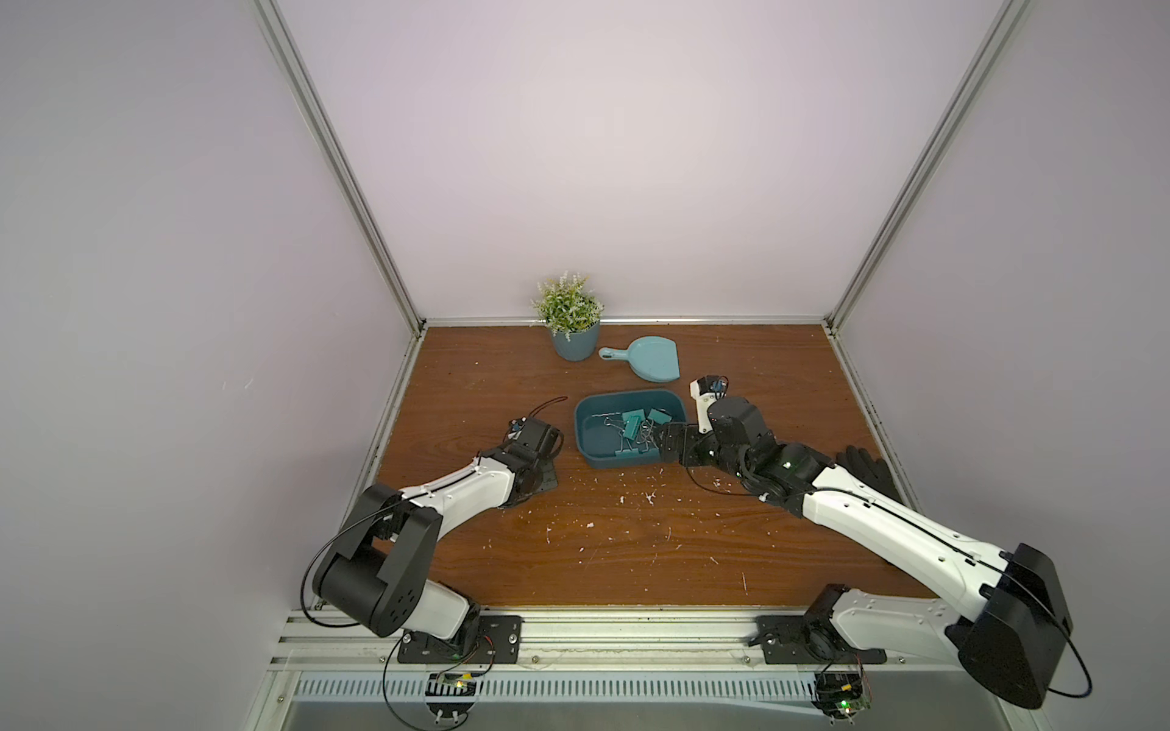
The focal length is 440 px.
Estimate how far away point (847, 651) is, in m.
0.633
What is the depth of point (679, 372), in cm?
111.9
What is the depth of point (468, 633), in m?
0.663
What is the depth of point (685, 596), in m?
0.799
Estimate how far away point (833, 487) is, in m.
0.523
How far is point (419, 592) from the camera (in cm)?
47.5
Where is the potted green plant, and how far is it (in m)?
(566, 304), 1.029 m
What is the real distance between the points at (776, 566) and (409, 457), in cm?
79.0
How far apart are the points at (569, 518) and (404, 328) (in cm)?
73.1
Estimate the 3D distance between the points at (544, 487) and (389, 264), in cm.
68.5
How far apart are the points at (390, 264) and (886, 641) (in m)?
1.193
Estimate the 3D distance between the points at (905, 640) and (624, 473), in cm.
53.0
